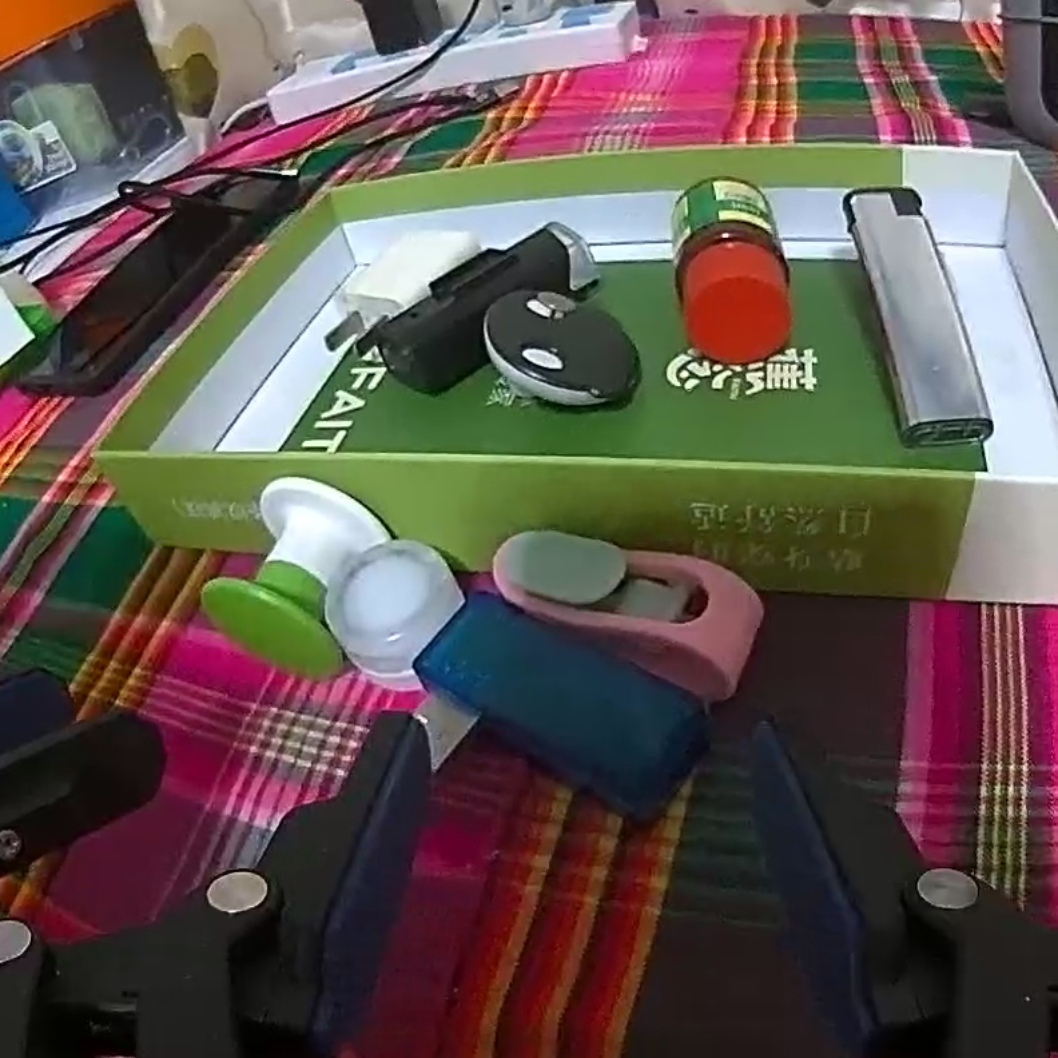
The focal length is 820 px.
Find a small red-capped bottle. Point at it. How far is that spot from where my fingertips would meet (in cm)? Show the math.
Where the fingertips would meet: at (590, 751), depth: about 12.9 cm
Small red-capped bottle: at (730, 270), depth: about 19.2 cm
Forward = object depth - fingertip depth = 19.2 - 12.9 = 6.3 cm
Right of the fingertips: about 3.5 cm
Down from the fingertips: about -9.8 cm
Straight-line distance = sqrt(forward^2 + right^2 + down^2) = sqrt(6.3^2 + 3.5^2 + (-9.8)^2) = 12.2 cm
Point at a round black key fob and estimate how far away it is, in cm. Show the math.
Position in the image: (560, 350)
Edges: (484, 332), (640, 371)
Apparent size = sqrt((640 - 484)^2 + (371 - 332)^2) = 161 px
Physical size: about 4.0 cm
Depth = focal length * physical size / apparent size = 820 * 4.0 / 161 = 20.4 cm
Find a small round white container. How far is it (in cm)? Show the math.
Position in the image: (397, 611)
Edges: (347, 656), (434, 551)
Apparent size = sqrt((434 - 347)^2 + (656 - 551)^2) = 136 px
Physical size: about 2.7 cm
Depth = focal length * physical size / apparent size = 820 * 2.7 / 136 = 16.3 cm
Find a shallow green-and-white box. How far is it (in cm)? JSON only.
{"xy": [1055, 539], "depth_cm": 13.2}
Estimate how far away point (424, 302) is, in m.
0.228
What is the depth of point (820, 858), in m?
0.082
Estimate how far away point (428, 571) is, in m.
0.161
